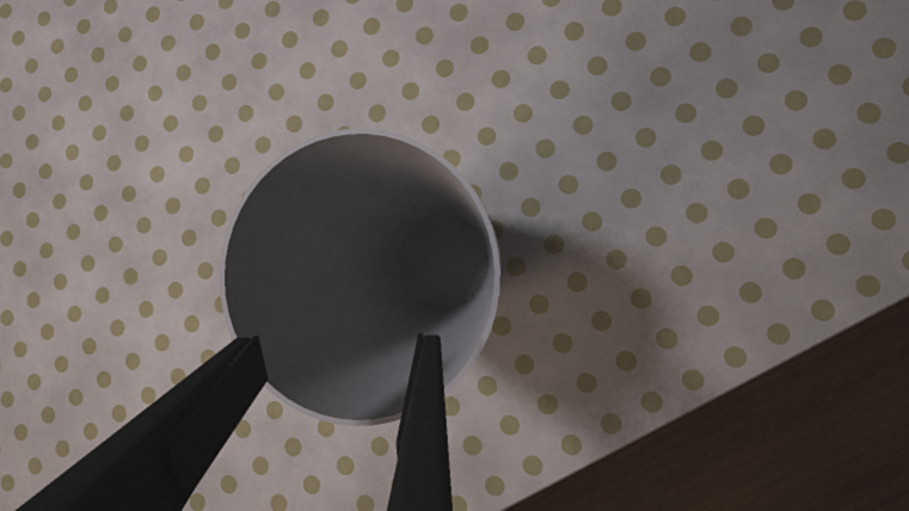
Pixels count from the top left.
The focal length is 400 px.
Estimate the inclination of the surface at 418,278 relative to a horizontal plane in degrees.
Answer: around 0 deg
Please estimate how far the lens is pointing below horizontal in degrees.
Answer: around 79 deg
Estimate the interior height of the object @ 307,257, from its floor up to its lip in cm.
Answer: around 12.9 cm
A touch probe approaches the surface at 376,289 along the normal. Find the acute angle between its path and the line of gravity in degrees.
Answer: around 81 deg
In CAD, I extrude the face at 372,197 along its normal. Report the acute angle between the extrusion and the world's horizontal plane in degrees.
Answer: around 8 deg
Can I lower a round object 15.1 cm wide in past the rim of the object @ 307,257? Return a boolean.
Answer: false
